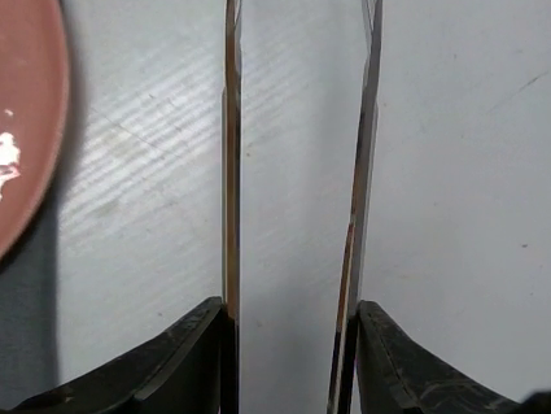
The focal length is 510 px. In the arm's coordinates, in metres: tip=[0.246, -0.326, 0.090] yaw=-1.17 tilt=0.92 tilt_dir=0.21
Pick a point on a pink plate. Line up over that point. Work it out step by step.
Pink plate: at (17, 56)
Going straight down, the gripper lands at: (258, 294)
Error right in the image ≈ -0.092 m
Error up in the image ≈ 0.090 m
Image right, in the arm's axes = (cos(yaw), sin(yaw)) = (cos(-1.17), sin(-1.17)) = (0.390, -0.921)
Image up, in the arm's axes = (-sin(yaw), cos(yaw)) = (0.921, 0.390)
Move = error right * image right + error up * image up = -0.092 * (0.390, -0.921) + 0.090 * (0.921, 0.390) = (0.047, 0.120) m
Target = tip + move = (0.246, -0.326) + (0.047, 0.120) = (0.293, -0.206) m
Distance to move = sqrt(0.047^2 + 0.120^2) = 0.129 m
Already lined up (within 0.02 m)? 0.129 >= 0.02, so no
